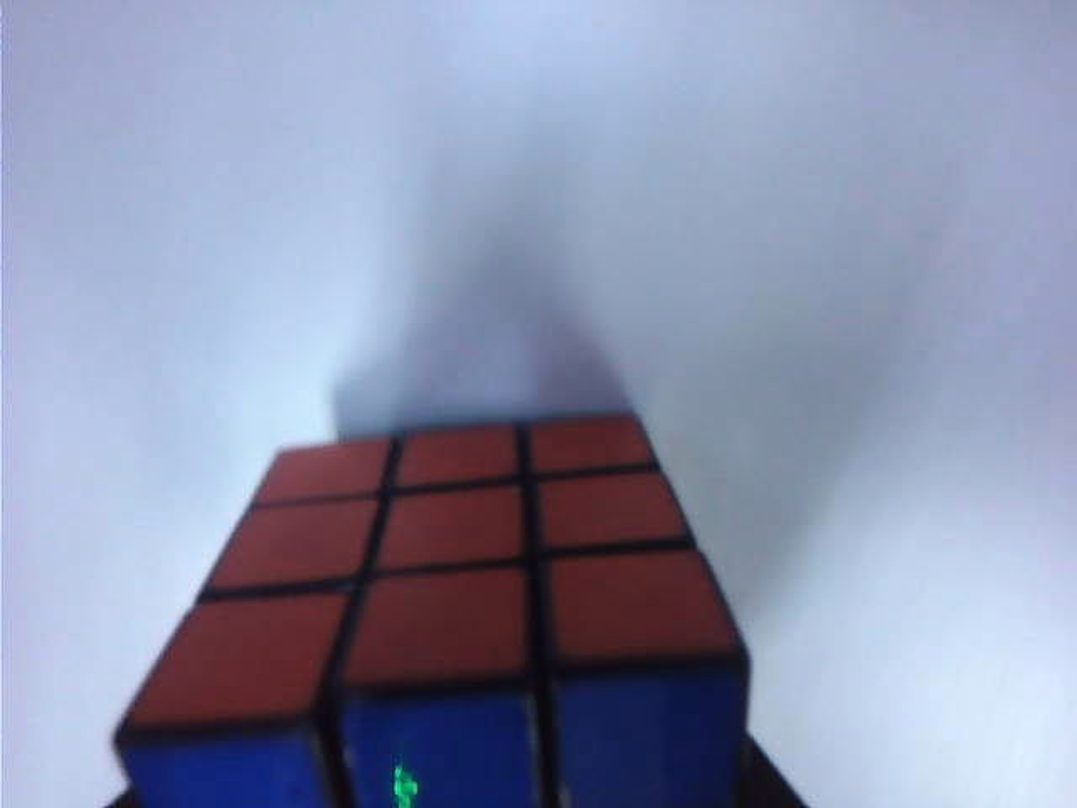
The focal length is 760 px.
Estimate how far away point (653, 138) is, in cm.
10.2
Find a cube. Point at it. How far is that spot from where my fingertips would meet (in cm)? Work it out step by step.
Where the fingertips would meet: pixel (476, 699), depth ≈ 9.6 cm
Cube: pixel (219, 731), depth ≈ 6.8 cm
Forward = object depth − fingertip depth = 6.8 − 9.6 = -2.8 cm
Right of the fingertips ≈ -2.0 cm
Down from the fingertips ≈ -0.8 cm
Distance = √(forward² + right² + down²) = √((-2.8)² + (-2.0)² + (-0.8)²) = 3.5 cm
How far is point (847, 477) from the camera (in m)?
0.116
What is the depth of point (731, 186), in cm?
10.3
